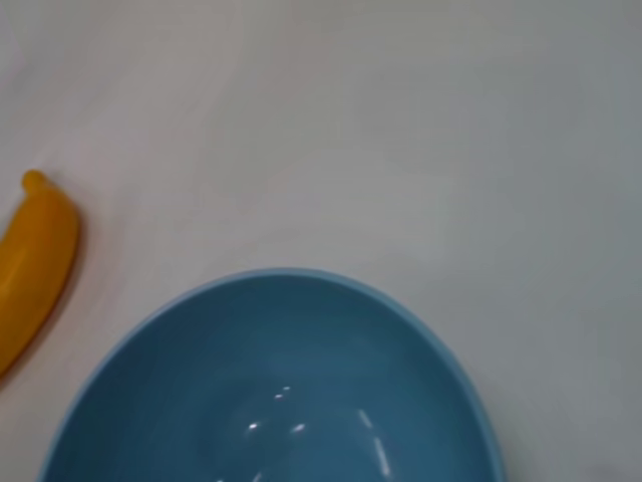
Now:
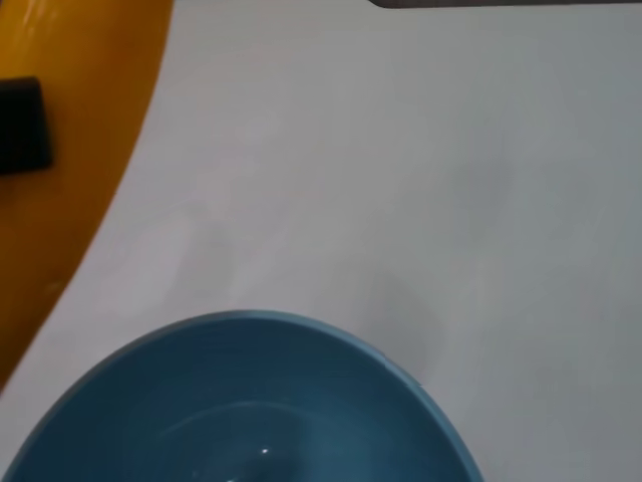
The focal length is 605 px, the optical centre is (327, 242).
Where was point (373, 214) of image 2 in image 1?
[265, 62]
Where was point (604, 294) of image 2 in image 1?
[489, 124]
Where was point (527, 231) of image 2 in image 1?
[418, 67]
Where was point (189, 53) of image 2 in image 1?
out of view
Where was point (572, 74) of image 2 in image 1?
out of view
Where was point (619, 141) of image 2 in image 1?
out of view
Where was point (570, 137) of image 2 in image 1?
out of view
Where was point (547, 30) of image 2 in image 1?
out of view
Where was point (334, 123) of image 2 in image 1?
out of view
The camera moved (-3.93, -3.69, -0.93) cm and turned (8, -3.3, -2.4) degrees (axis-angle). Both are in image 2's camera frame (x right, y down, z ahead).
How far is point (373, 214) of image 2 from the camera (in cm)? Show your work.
Same point in image 1: (265, 62)
Lens distortion: small
Corrected for the turn = (265, 62) rotated by (-8, 3.3, 2.4) degrees = (307, 150)
Shift in x = 307 - 373 = -66 px
Pixels from centre = 307 - 327 = -20 px
Depth = (focal length × move right - pixels from centre × move ahead) / shift = (605 × (-3.93) - (-20) × (-0.93)) / (-66) = (-2377.65 - 18.6) / (-66) = -2396.25 / (-66) = 36.3 cm
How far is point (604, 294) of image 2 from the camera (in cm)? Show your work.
Same point in image 1: (489, 124)
Lens distortion: small
Corrected for the turn = (489, 124) rotated by (-8, 3.3, 2.4) degrees = (527, 216)
Shift in y = 216 - 294 = -78 px
Pixels from centre = 216 - 242 = -26 px
Depth = (focal length × move down - pixels from centre × move ahead) / shift = (605 × (-3.69) - (-26) × (-0.93)) / (-78) = (-2232.45 - 24.18) / (-78) = -2256.63 / (-78) = 28.9 cm
